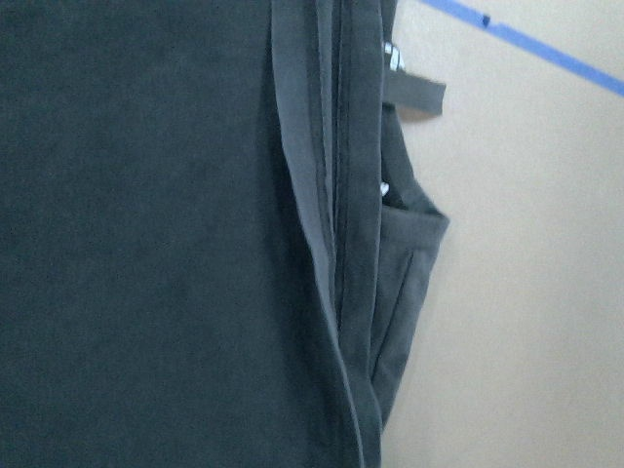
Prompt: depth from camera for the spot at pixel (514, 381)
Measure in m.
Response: The depth is 0.238 m.

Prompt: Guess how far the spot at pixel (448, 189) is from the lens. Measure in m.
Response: Maybe 0.242 m.

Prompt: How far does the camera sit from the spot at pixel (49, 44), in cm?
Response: Depth: 18.9 cm.

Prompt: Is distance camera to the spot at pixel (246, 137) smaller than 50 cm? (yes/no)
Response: Yes.

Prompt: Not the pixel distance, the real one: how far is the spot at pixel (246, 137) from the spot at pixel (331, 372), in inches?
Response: The distance is about 4.4 in.

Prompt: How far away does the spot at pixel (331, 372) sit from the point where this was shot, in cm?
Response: It's 19.9 cm away.

